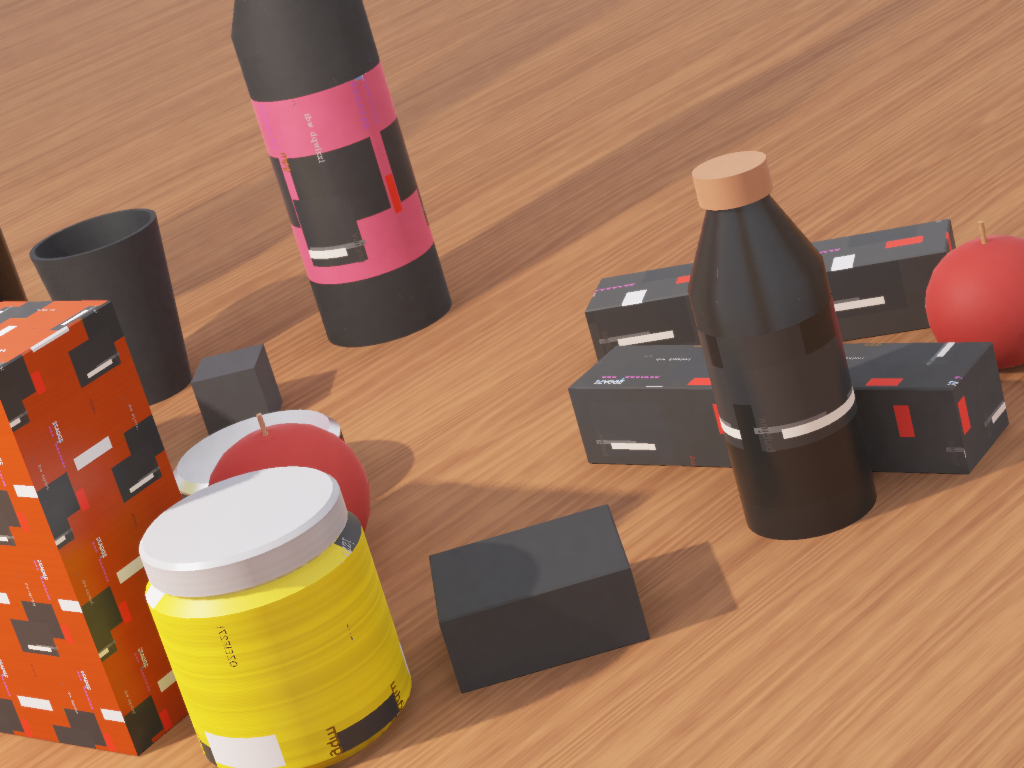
From the viewpoint of this shot, is the box at (891,384) under 50 centimeters away?
Answer: no
ok so the bottle at (775,358) and the cup at (123,283), which one is further away from the camera in this shot
Answer: the cup
From where this photo was taken, how far away is the jar at (274,620)? Report lengths in centimeters.
Answer: 79.1 centimeters
What's the depth to the spot at pixel (317,113)? Report lengths in centimeters.
Answer: 119.2 centimeters
